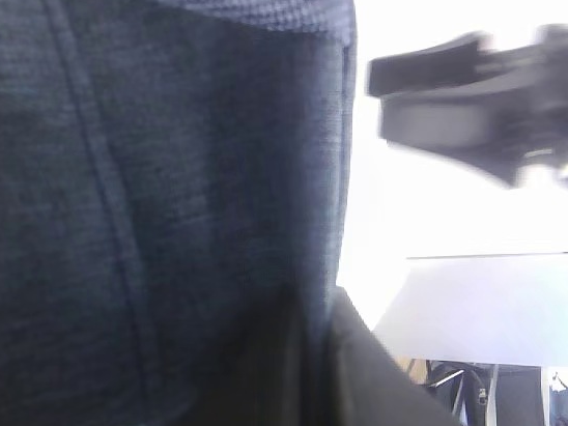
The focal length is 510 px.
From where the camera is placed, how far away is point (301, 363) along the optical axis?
89 millimetres

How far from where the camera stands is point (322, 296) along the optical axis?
0.352 feet

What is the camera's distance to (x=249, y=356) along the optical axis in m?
0.087

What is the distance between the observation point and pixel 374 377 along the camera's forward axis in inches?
3.15

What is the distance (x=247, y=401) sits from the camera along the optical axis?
0.074 m

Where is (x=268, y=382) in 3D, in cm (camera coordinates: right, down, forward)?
(-0.2, 2.6, 7.9)

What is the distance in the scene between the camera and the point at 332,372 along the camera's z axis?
0.282ft

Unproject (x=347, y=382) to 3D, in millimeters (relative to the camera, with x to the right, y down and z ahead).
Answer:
(10, 26, 79)

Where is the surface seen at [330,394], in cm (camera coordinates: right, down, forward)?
(0.7, 2.9, 8.3)

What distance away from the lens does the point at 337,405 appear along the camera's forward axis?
0.076m

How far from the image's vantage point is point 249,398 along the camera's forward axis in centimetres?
7.5

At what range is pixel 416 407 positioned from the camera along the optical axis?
0.236ft
